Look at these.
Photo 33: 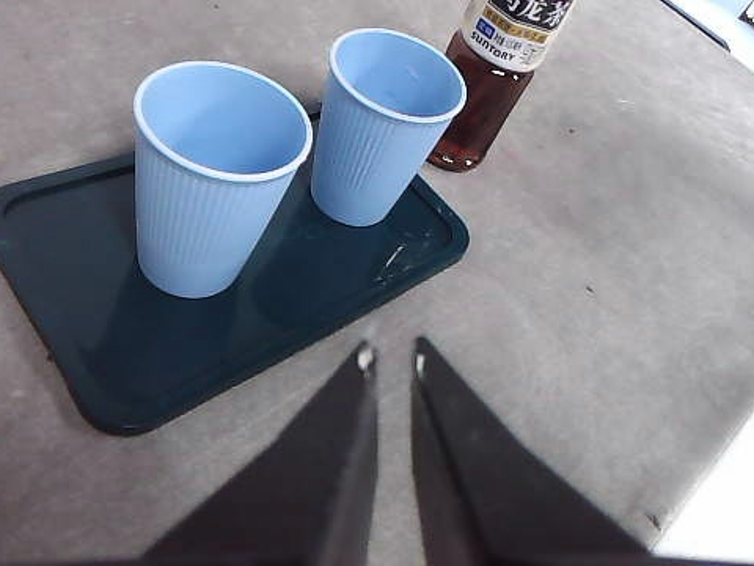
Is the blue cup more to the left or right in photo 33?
Left.
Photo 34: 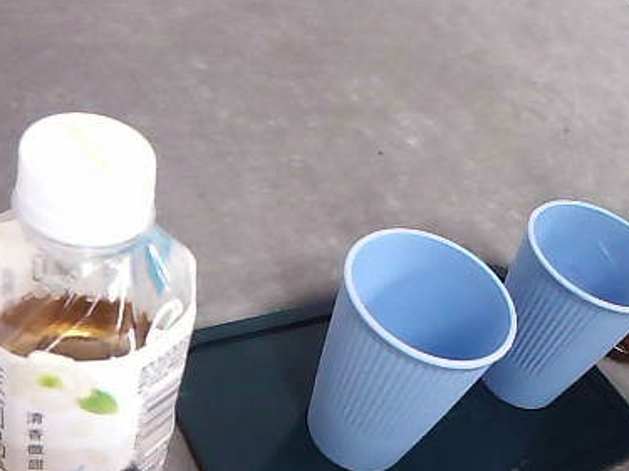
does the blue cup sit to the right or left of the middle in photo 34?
Right.
